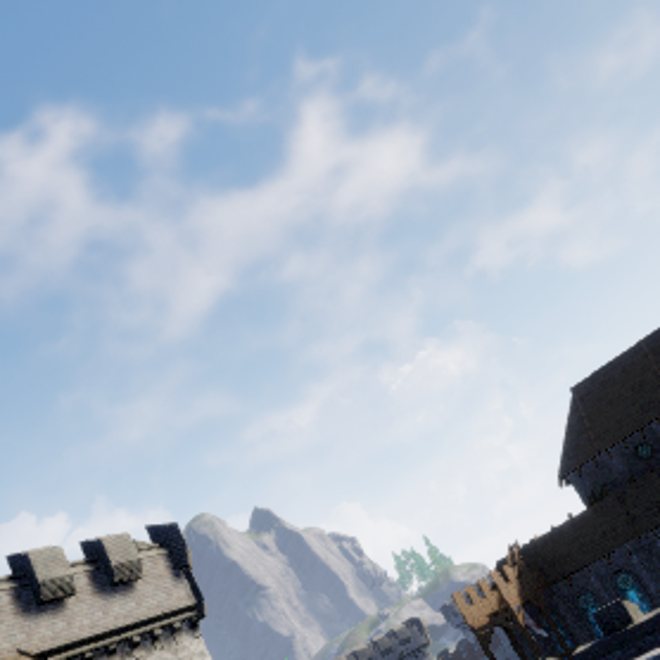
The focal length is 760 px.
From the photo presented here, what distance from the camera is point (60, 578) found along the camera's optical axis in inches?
1016

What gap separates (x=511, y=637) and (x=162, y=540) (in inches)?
1096

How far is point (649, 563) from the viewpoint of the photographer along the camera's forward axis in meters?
46.0

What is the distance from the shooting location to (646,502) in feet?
154

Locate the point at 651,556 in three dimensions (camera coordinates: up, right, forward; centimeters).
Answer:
(-1457, 2052, 4596)

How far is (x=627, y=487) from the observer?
48563 mm

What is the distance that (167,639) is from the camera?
28120mm

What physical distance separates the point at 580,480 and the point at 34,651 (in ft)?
129

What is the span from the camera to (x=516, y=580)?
46.4 metres

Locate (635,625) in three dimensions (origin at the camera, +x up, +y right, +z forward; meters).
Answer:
(-10.92, 11.23, 26.25)

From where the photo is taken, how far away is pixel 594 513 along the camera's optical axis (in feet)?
162

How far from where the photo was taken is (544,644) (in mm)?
49381

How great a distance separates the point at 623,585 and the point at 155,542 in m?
31.8

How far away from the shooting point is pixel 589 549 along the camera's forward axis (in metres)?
48.2

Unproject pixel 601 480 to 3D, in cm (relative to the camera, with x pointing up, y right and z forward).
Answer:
(-1071, 1901, 5112)
